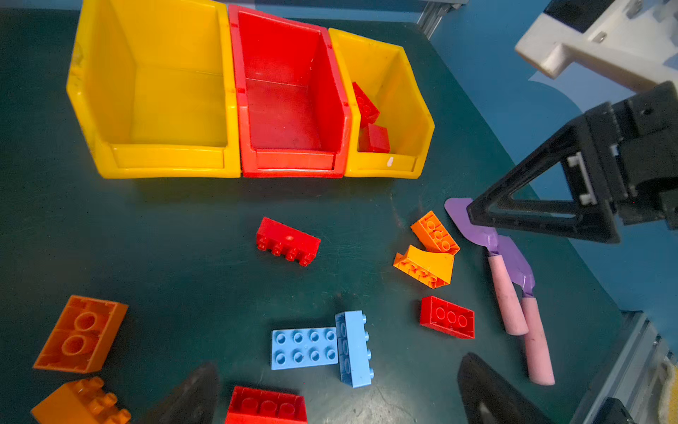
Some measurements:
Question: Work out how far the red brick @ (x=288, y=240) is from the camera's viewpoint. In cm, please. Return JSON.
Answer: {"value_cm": 24.4}

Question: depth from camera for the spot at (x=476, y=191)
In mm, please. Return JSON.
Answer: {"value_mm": 418}

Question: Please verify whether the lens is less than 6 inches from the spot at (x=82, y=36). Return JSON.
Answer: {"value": false}

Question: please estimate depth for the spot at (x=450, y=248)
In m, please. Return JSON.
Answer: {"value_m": 0.330}

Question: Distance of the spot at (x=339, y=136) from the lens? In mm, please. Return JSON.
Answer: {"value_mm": 277}

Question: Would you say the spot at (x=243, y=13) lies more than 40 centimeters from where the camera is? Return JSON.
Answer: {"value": false}

